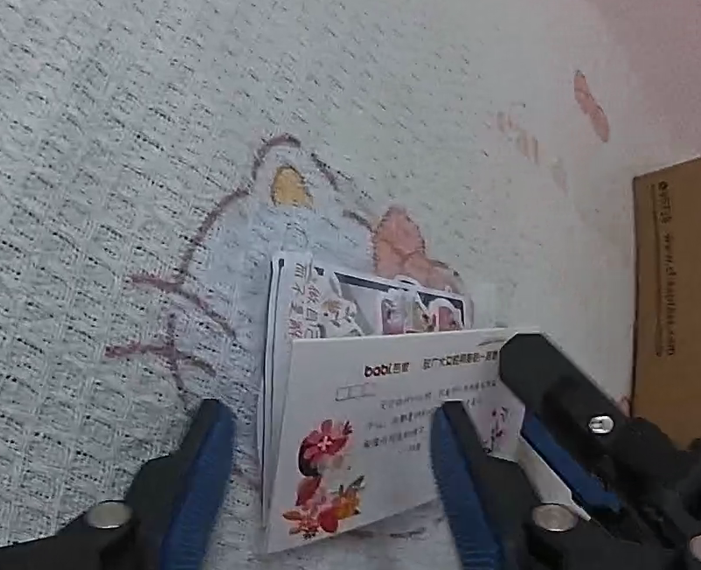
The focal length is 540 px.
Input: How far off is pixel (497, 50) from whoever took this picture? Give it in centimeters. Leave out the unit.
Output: 25.3
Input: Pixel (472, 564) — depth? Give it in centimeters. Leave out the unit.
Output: 8.1
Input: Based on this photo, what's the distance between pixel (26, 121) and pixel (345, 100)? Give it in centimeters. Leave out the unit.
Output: 10.2
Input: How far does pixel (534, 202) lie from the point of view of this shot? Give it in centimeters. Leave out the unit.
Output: 24.8
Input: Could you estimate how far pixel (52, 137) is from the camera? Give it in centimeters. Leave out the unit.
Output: 10.3
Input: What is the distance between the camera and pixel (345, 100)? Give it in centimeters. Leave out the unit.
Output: 16.9
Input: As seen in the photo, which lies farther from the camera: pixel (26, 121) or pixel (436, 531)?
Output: pixel (436, 531)
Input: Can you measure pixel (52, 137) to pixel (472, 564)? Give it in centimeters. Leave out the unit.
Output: 12.1
